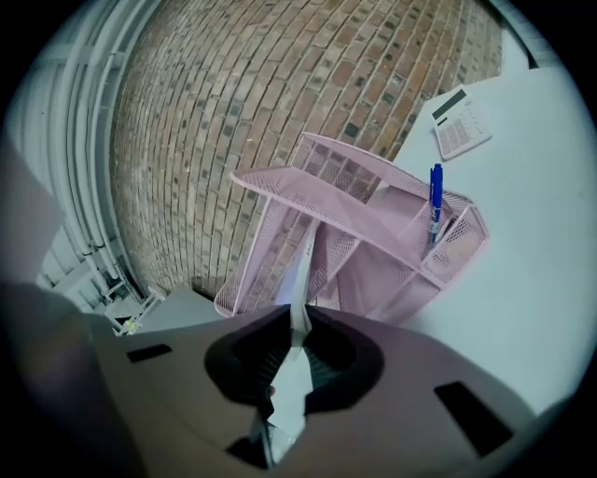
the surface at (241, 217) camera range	58.1 cm
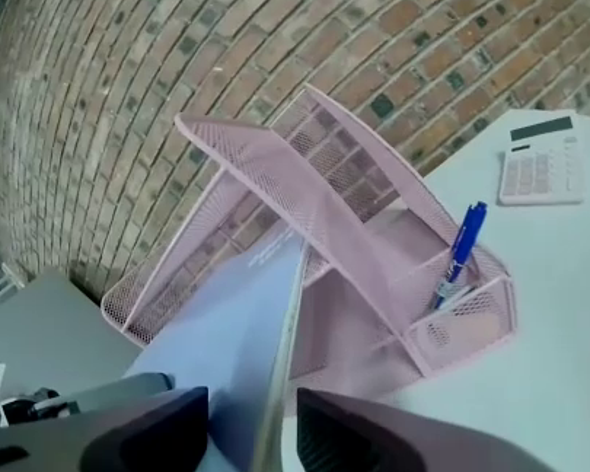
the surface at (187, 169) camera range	51.9 cm
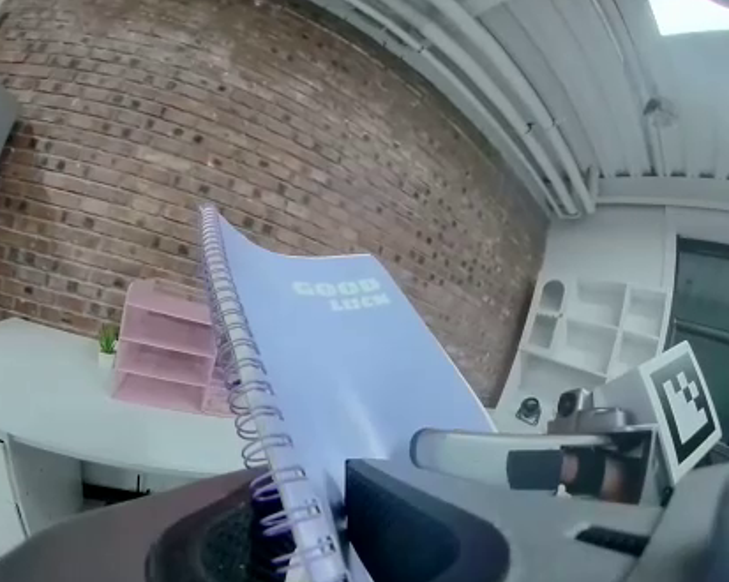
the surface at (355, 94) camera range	116.0 cm
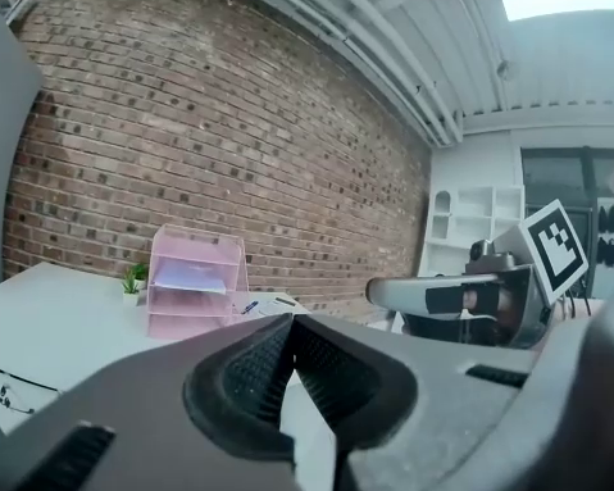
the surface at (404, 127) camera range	174.2 cm
